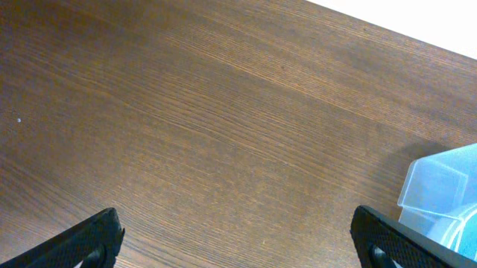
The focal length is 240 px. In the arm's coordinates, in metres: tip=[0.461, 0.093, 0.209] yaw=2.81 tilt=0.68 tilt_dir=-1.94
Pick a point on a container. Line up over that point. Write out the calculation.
Container: pixel (437, 197)
Spot straight below the gripper: (234, 199)
Error right in the image ≈ 0.261 m
Error up in the image ≈ 0.003 m
Image right, in the arm's axes = (cos(yaw), sin(yaw)) = (cos(2.81), sin(2.81)) = (-0.946, 0.326)
Image up, in the arm's axes = (-sin(yaw), cos(yaw)) = (-0.326, -0.946)
Move = error right · image right + error up · image up = 0.261 · (-0.946, 0.326) + 0.003 · (-0.326, -0.946) = (-0.248, 0.082) m
Target = tip + move = (0.461, 0.093) + (-0.248, 0.082) = (0.213, 0.175) m
Distance to move = √((-0.248)² + 0.082²) = 0.261 m
Already lined up (within 0.02 m)? 0.261 ≥ 0.02, so no
